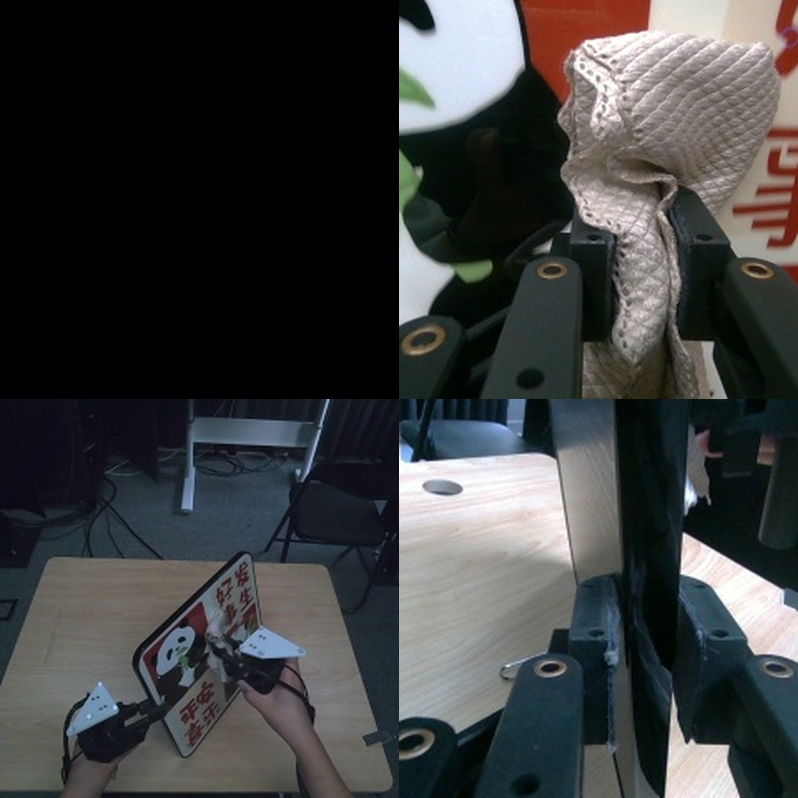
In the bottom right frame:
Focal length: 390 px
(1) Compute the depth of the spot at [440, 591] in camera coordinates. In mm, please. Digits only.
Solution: 349
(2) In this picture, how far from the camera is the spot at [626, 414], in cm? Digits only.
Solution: 6.8
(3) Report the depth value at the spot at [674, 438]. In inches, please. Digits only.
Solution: 2.7
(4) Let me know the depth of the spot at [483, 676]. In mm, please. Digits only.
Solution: 286
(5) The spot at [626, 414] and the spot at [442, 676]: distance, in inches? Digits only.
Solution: 10.0
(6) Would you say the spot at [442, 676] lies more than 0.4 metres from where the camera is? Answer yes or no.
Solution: No.
